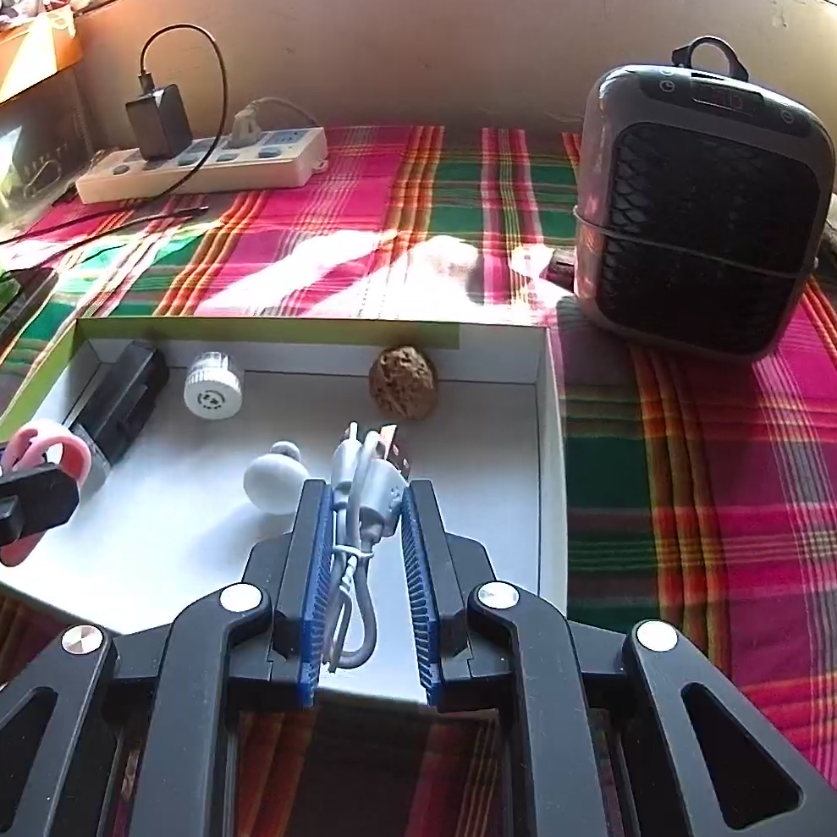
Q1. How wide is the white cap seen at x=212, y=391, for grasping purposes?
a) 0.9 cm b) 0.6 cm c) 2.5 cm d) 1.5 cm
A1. c

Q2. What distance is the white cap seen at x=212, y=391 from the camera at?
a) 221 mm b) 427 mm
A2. a

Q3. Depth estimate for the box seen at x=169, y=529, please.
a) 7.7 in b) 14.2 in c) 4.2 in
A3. a

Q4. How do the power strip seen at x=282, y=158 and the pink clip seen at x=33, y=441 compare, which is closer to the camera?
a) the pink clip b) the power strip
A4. a

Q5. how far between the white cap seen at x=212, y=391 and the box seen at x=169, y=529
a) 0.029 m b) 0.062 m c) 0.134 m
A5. b

